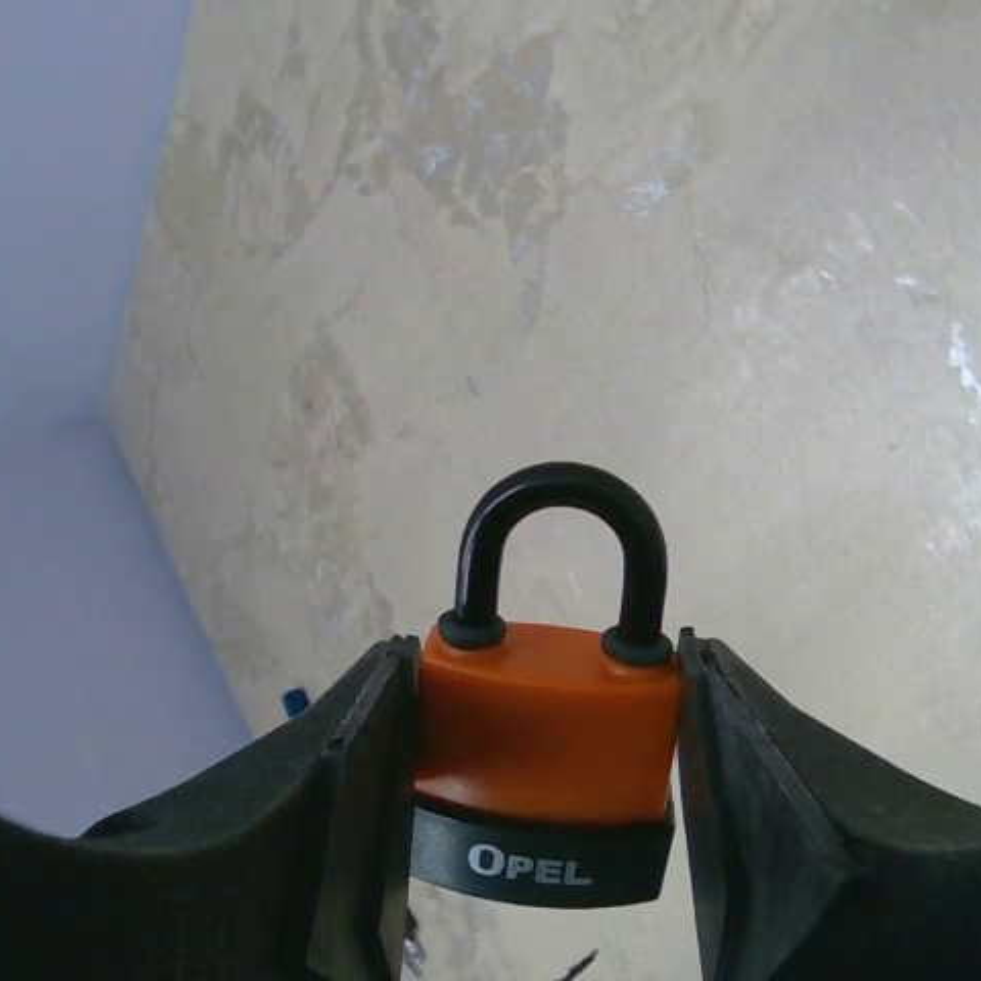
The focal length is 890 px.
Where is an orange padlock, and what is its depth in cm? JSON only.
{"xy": [552, 699], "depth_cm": 13.1}
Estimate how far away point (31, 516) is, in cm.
80.7
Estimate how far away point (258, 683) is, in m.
0.728
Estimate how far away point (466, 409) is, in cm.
44.4
